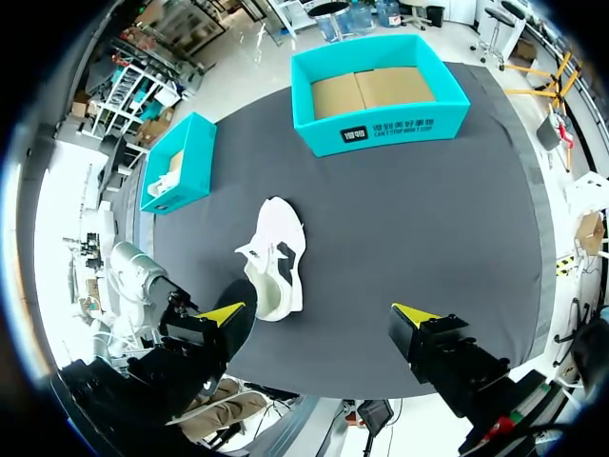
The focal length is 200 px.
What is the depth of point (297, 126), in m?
0.357
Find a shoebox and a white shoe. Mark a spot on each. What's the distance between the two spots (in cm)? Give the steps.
Shoebox: pixel (373, 90), depth ≈ 44.9 cm
White shoe: pixel (273, 252), depth ≈ 41.3 cm
Gap in the image plane ≈ 51.3 cm
Depth gap = 44.9 - 41.3 = 3.6 cm
Total distance = √(gap in the image plane² + depth gap²) = √(51.3² + 3.6²) = 51.4 cm
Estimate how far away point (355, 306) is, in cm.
43.2
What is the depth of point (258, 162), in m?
0.549
